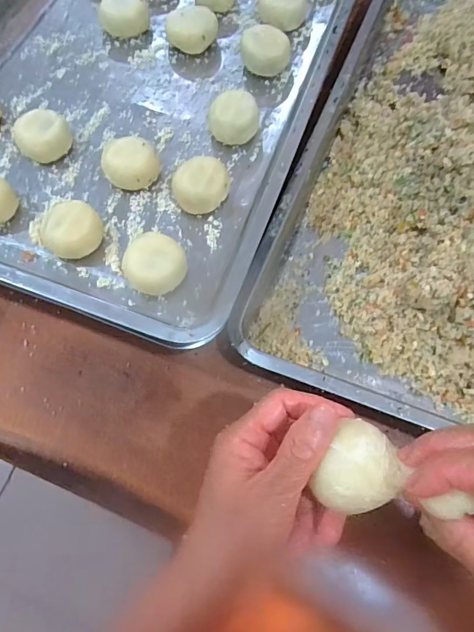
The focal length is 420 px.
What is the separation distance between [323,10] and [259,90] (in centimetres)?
14.0

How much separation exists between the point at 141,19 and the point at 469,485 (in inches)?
21.79

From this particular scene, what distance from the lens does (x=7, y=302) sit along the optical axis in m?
0.407

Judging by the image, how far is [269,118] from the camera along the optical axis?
0.448m

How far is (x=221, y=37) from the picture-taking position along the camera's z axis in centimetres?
50.1

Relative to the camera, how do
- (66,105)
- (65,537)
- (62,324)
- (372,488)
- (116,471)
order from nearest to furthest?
(372,488) → (116,471) → (62,324) → (66,105) → (65,537)

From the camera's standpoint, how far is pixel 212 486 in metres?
0.218

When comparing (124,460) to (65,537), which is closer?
(124,460)

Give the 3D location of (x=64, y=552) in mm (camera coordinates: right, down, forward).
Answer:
(-391, 536, 961)

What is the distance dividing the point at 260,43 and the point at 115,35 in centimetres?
17.3

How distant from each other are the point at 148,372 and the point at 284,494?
0.689 feet

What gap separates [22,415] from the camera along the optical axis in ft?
1.208

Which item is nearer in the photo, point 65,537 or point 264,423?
point 264,423

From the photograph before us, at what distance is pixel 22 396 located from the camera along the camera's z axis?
374 millimetres

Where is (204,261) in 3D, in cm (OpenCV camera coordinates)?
(-3.0, -5.0, 38.5)

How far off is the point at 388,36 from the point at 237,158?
0.917 feet

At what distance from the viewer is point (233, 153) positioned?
1.419 feet

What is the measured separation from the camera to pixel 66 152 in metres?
0.424

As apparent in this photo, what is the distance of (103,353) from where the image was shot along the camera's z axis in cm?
38.8

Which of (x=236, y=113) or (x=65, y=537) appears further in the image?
(x=65, y=537)

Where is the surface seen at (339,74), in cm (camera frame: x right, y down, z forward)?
(10.8, -25.4, 44.6)

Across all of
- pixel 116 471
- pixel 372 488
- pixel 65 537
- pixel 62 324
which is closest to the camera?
pixel 372 488

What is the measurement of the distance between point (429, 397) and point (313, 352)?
105mm
